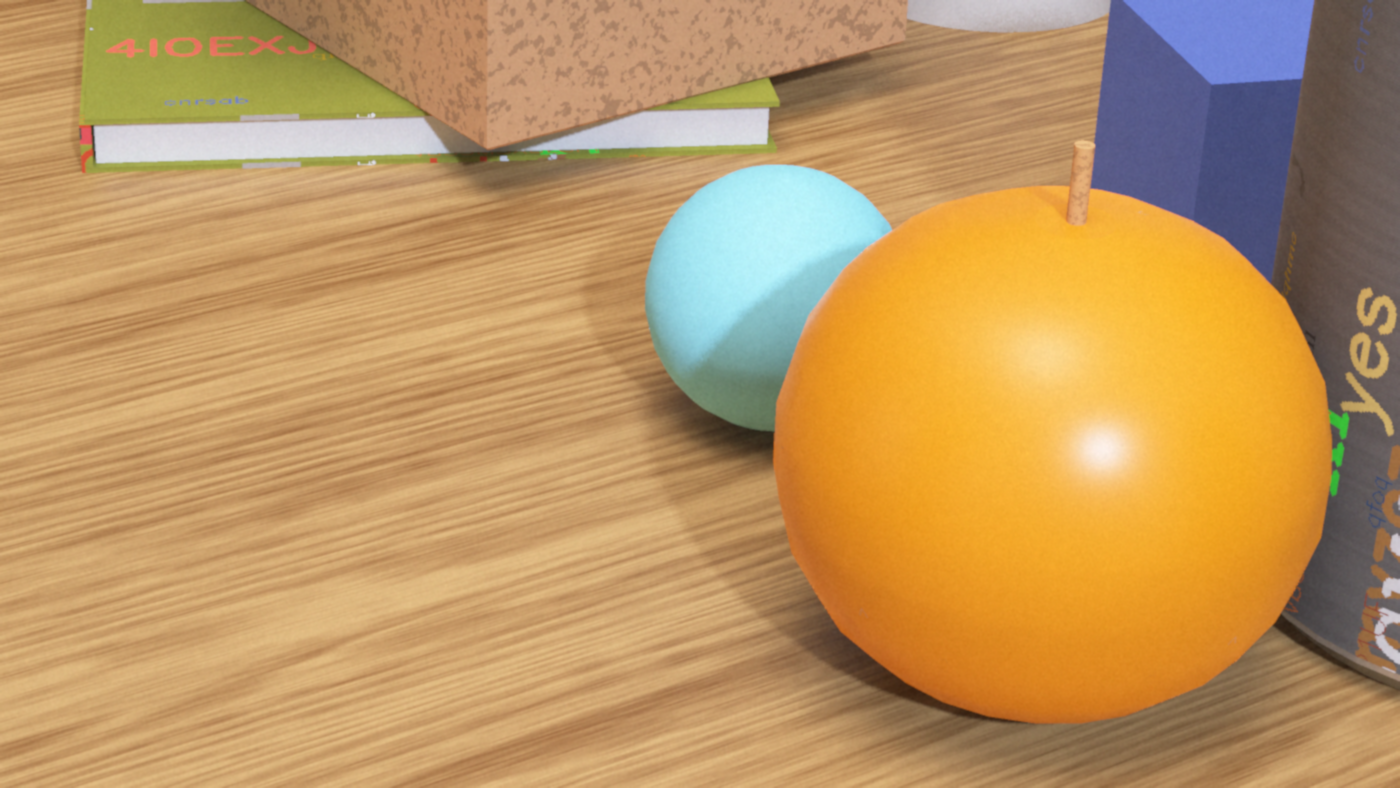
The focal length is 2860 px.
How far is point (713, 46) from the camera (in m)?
0.52
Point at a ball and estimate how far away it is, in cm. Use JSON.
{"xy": [750, 281], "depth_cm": 40.9}
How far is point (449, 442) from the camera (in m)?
0.43
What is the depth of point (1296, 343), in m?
0.35
